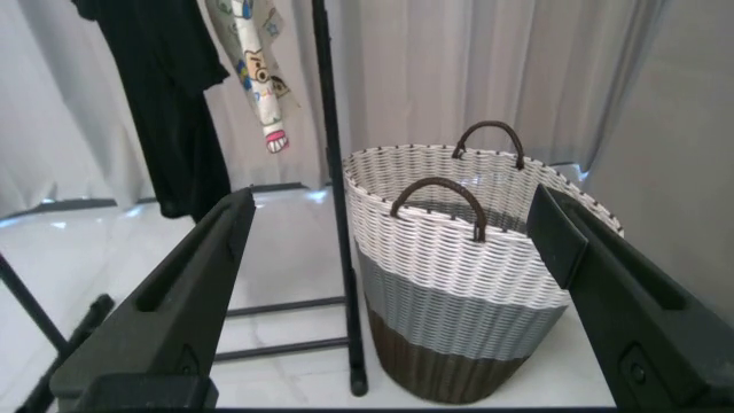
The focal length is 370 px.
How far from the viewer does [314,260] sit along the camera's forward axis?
1.229 meters

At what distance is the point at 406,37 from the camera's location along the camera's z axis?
1.350 meters

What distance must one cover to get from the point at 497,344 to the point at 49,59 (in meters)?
1.672

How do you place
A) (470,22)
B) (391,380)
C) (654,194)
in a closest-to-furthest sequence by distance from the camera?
(391,380)
(654,194)
(470,22)

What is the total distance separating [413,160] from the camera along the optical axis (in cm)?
86.2

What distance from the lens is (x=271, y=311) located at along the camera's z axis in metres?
1.033

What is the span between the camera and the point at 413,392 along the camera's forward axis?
31.26 inches

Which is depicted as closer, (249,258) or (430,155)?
(430,155)

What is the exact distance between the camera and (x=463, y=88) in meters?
1.445

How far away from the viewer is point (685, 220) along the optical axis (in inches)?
40.10

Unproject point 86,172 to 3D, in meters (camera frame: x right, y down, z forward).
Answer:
(-1.185, -0.147, 1.567)

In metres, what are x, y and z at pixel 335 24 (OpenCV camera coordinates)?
(-0.099, -0.641, 1.295)

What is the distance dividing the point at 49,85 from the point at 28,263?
25.52 inches

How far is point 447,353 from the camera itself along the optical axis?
2.280 ft

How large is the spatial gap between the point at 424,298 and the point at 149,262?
3.372ft

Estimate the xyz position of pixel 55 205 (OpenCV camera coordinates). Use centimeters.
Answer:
(-132.3, -0.5, 157.0)

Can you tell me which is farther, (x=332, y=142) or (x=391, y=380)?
(x=391, y=380)

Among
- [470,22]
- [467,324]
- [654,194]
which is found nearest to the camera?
[467,324]

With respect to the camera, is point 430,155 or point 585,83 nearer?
point 430,155

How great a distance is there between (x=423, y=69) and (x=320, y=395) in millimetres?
1168

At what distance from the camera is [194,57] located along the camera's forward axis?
444 mm

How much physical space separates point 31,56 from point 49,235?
25.69 inches

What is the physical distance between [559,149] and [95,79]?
192.0 centimetres
